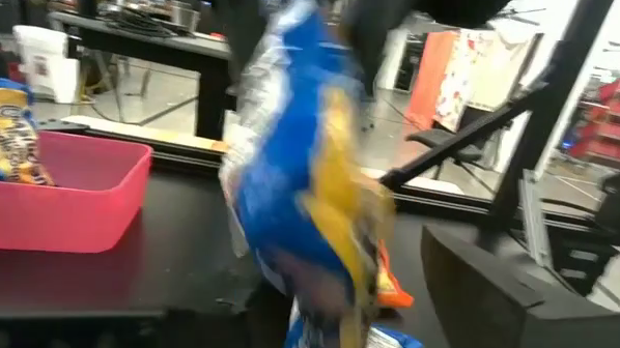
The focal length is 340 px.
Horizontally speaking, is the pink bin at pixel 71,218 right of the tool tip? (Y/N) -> N
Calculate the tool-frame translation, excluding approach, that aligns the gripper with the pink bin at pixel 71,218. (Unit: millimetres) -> 225mm left, then 68mm down
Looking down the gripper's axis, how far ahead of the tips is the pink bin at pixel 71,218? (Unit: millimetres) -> approx. 150mm
